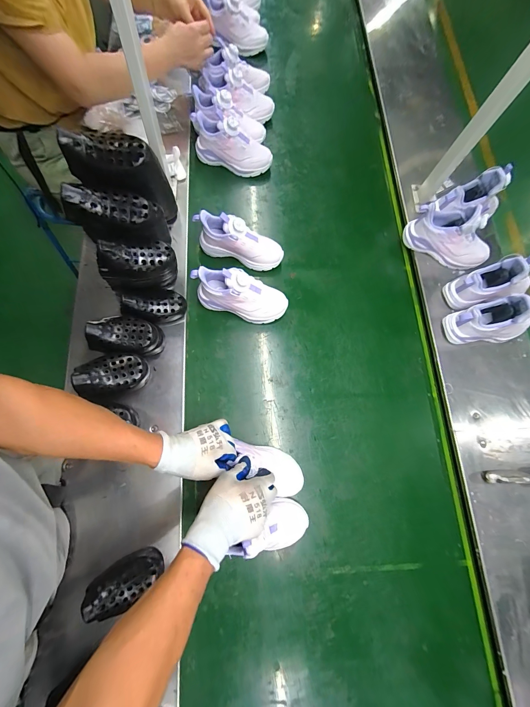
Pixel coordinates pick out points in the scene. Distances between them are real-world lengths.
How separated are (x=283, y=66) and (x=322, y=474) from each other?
127.7cm

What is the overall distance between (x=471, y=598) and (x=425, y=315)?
1.960 feet

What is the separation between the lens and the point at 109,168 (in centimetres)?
49.3

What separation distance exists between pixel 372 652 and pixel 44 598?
56.4 cm

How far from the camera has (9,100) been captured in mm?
713

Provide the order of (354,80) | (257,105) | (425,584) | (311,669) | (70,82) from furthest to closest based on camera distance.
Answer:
(354,80)
(257,105)
(70,82)
(425,584)
(311,669)

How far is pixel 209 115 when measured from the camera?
74.4 cm

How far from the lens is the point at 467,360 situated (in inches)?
27.15

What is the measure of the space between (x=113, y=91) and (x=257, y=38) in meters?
0.582

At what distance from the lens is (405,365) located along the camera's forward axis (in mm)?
673

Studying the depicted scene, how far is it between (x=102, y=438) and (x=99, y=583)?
0.302 meters

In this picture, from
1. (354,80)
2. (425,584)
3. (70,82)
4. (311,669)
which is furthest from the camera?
(354,80)

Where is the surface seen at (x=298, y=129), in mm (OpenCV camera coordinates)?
(98, -681, 882)

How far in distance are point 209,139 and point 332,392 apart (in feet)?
2.360

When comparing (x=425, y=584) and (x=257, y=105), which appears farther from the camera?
(x=257, y=105)

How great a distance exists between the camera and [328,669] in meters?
0.495

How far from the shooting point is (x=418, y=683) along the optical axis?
0.509 m

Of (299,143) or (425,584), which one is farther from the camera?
(299,143)

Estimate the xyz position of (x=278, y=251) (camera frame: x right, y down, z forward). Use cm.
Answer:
(2.8, -24.3, 68.5)

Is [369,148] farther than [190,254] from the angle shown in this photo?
Yes

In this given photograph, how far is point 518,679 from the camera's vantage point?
54.3 centimetres

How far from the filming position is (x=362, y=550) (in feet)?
1.818

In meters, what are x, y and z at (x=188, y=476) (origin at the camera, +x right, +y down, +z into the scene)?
(-0.119, 0.189, 0.413)
